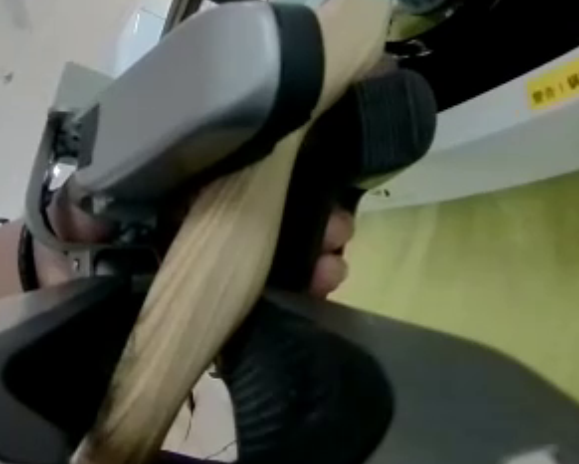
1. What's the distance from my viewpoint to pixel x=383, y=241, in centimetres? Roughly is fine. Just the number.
26
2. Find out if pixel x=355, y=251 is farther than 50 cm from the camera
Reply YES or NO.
NO
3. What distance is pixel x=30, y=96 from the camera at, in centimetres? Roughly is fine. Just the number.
303
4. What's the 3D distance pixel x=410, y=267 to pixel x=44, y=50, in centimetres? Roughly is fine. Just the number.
546
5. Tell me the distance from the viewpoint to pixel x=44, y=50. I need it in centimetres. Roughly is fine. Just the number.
302
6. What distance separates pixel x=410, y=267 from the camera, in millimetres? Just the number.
238
